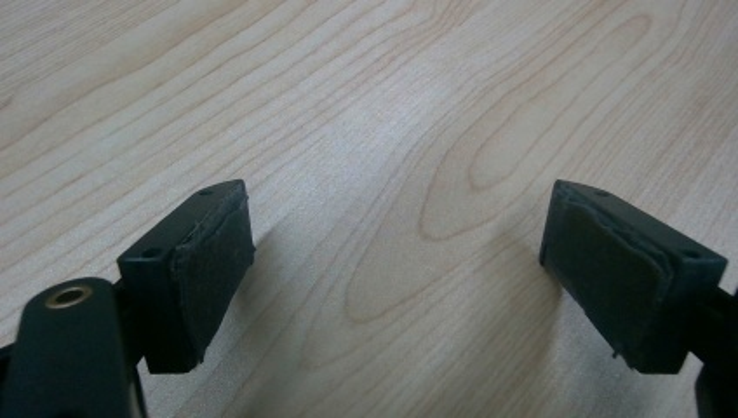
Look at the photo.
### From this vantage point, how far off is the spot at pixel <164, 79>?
5 in

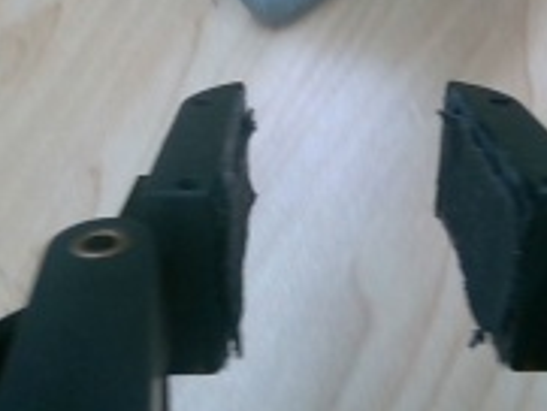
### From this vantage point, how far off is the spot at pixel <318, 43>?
8 in

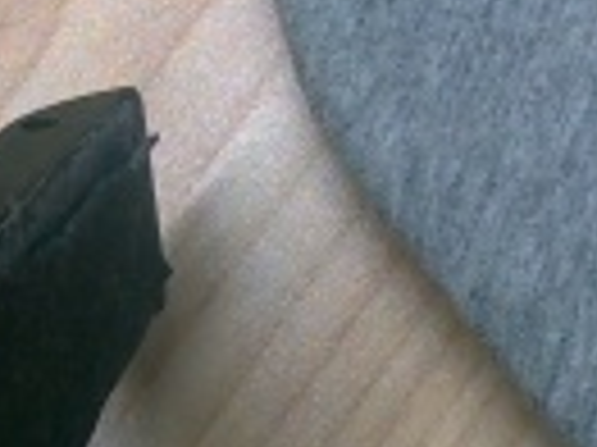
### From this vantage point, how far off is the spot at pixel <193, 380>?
4 in

